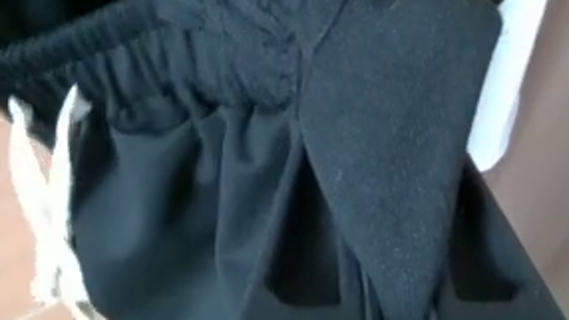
How far is the point at column 552, row 247 away from the point at column 568, row 271, in inches? Leave out the unit.
1.7
Say whether the point at column 564, row 146 is located less than 40in from the camera that shot this. Yes or no?
yes
Give me the depth of the point at column 552, row 247. Give it in inches. Leave out the unit.
36.3
Work out how far the point at column 558, row 229 is from the camera's viewpoint. Give it in inches. Leave out the unit.
34.9
Estimate the distance from the camera to the point at column 568, row 271. Give it in inches. Leave out the unit.
36.4
How far away from the viewer does the point at column 550, row 189 sit, in inches? Leave out the unit.
33.6
